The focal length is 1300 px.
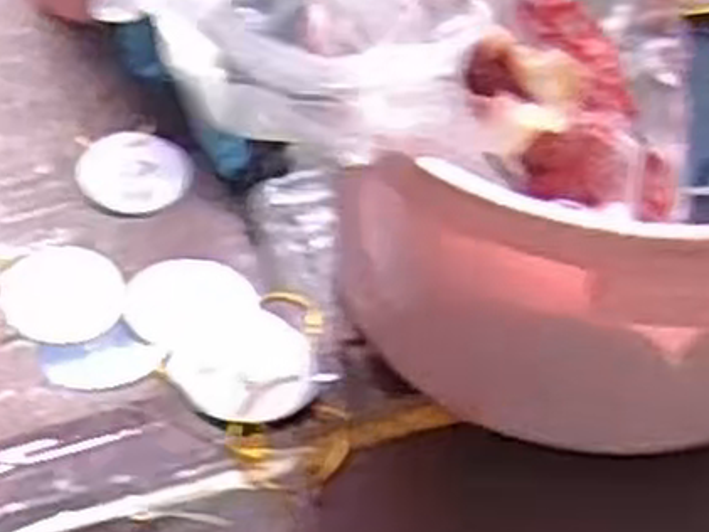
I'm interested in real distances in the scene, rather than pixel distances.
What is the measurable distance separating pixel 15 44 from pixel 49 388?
0.771 feet

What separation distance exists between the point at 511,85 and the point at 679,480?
0.509 ft

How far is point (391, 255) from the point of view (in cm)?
50.7

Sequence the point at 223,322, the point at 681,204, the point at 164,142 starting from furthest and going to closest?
1. the point at 164,142
2. the point at 223,322
3. the point at 681,204

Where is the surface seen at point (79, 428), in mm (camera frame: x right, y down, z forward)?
(-109, 65, 508)

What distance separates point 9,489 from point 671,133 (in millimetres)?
280

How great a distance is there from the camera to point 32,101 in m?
0.642

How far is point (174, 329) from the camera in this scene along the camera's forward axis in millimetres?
541

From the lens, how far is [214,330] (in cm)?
54.1

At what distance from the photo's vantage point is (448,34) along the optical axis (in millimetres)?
439

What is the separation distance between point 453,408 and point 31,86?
283mm

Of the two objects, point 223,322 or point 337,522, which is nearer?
point 337,522

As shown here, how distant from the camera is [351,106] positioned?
41.5cm

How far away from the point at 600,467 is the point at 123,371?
187 millimetres

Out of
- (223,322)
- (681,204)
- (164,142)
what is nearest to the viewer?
(681,204)

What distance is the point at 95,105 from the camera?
641 millimetres

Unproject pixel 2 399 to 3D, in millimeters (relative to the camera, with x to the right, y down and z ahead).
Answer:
(-143, 55, 516)

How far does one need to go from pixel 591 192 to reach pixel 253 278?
15.2cm

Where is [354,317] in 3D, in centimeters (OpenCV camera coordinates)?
(-0.1, 2.1, 54.5)

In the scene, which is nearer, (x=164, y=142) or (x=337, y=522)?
(x=337, y=522)

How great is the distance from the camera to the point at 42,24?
0.687 metres

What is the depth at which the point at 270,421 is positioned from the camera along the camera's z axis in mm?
509

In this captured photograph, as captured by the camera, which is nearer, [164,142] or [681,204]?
[681,204]
